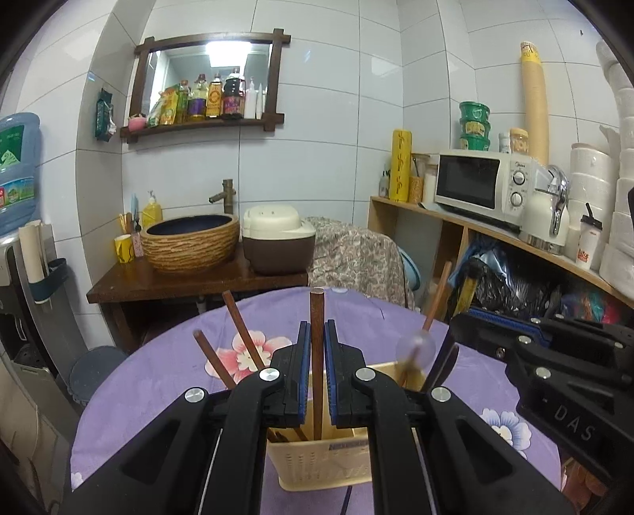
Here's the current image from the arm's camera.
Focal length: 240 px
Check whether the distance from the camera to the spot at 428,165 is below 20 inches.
no
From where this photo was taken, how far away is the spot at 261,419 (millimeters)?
61
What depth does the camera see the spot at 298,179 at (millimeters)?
1118
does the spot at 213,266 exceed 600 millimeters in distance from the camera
yes
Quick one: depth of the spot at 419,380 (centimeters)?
18.2
